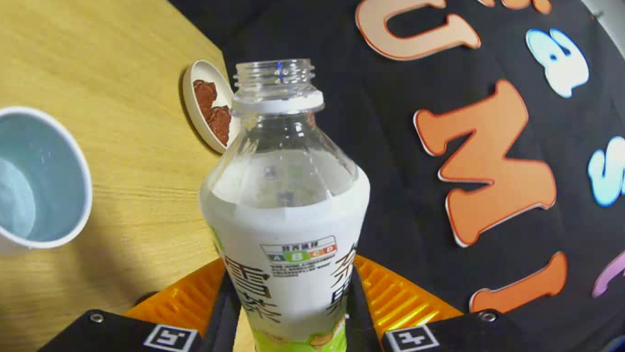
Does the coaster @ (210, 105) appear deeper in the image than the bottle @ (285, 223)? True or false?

true

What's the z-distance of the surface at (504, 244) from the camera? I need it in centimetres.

The depth is 52 centimetres.

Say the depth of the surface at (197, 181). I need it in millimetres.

Around 396 millimetres.

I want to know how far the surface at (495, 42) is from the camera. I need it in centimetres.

Estimated at 56 centimetres.

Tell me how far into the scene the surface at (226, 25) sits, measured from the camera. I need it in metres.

0.70 metres.

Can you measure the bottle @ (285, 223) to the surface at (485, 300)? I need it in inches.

Roughly 26 inches.

